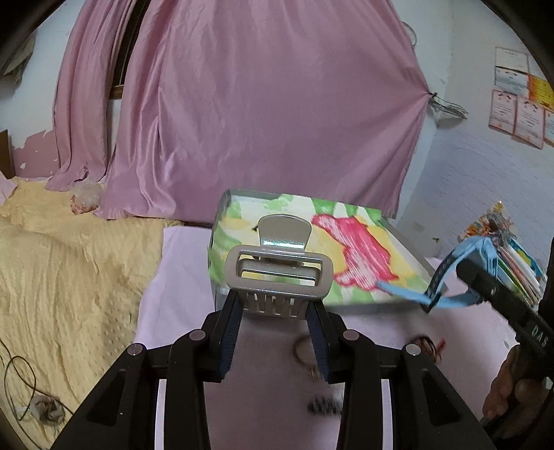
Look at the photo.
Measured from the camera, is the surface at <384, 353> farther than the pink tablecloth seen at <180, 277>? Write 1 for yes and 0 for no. 0
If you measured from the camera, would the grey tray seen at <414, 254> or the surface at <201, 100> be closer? the grey tray seen at <414, 254>
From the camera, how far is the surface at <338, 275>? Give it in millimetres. ~279 millimetres
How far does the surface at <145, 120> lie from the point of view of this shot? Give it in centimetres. ~65.5 centimetres
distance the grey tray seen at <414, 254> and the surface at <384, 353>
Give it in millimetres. ~357 millimetres
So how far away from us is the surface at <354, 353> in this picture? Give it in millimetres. ~67 millimetres
